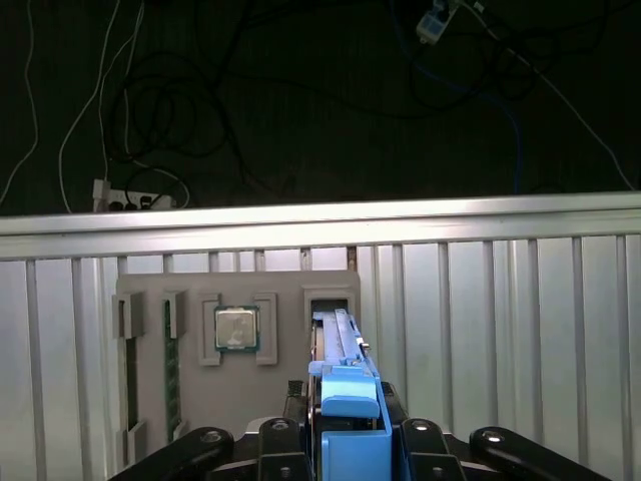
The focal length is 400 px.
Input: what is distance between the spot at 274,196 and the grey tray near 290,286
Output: roughly 87.3 cm
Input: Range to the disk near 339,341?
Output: 19.6 cm or so.
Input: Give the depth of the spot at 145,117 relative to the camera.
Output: About 118.6 cm.
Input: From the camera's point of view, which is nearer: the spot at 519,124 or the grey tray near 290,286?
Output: The grey tray near 290,286 is closer to the camera.
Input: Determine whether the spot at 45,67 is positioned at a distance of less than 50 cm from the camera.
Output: no
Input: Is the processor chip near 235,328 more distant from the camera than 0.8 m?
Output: no
